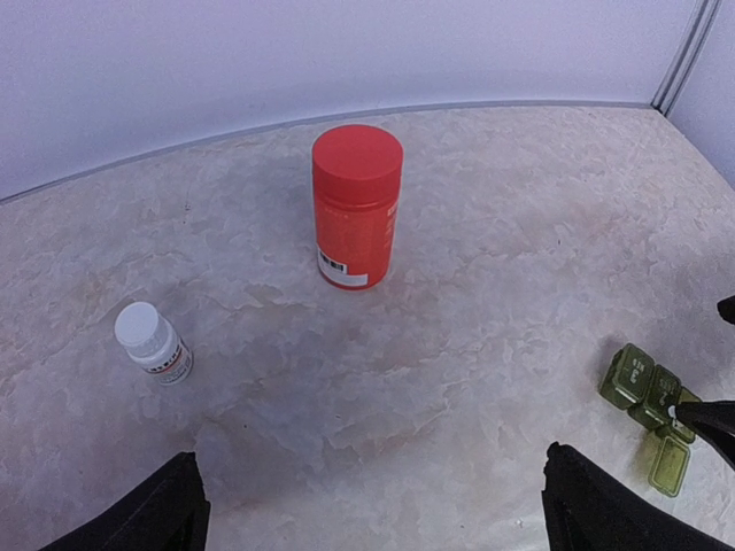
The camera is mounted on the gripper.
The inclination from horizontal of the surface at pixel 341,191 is 90°.
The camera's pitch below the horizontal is 55°.
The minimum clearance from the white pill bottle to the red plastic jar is 4.1 inches.
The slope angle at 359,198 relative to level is 90°.
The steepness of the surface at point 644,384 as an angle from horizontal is 4°.
